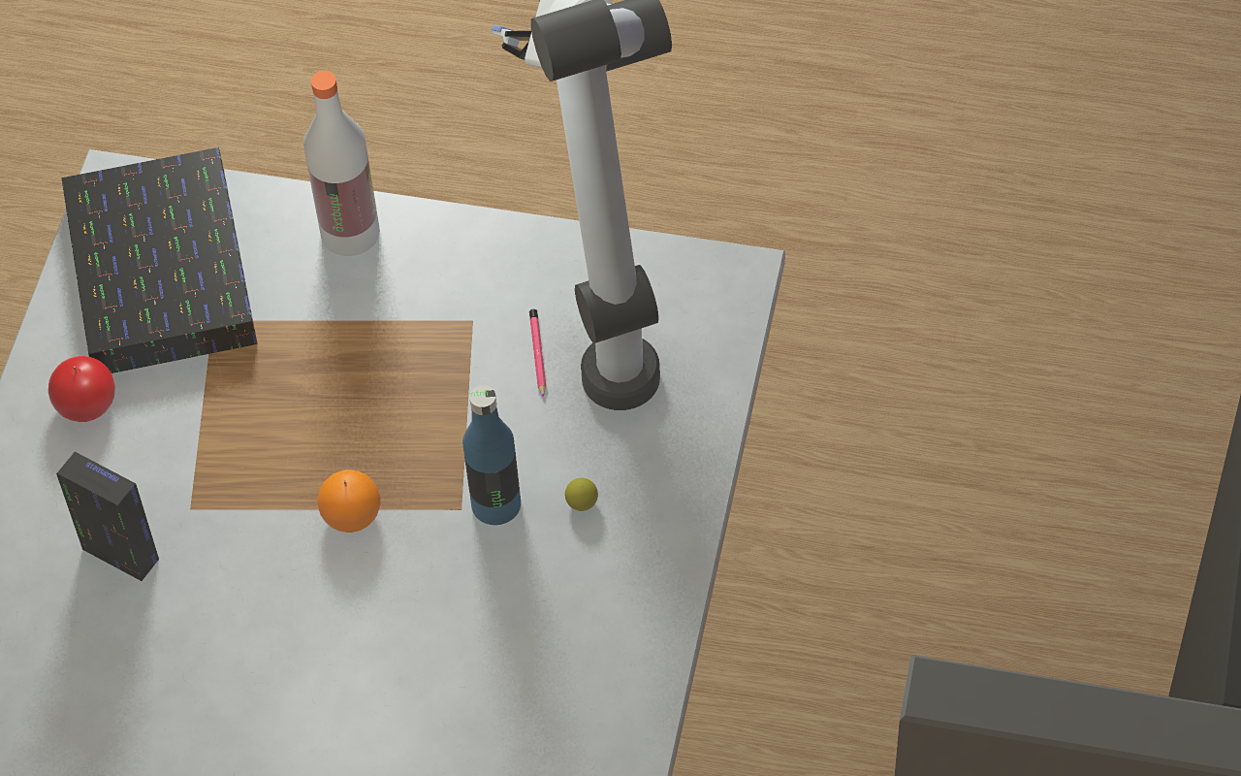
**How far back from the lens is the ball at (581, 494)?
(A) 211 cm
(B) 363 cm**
B

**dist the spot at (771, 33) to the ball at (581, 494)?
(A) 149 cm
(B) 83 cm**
A

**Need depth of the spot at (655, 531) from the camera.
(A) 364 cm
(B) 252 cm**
A

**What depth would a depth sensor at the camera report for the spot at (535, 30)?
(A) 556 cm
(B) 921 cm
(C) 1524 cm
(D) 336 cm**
D

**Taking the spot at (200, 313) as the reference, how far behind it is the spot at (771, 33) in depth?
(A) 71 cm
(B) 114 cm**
B

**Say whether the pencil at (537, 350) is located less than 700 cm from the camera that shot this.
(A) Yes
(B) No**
A

